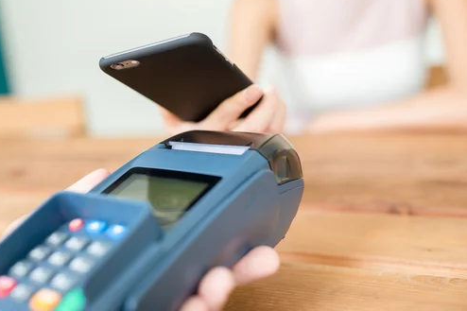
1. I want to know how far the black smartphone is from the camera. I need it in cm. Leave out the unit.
54.9
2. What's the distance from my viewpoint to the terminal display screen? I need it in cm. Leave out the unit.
46.5
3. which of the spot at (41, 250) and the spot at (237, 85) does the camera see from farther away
spot at (237, 85)
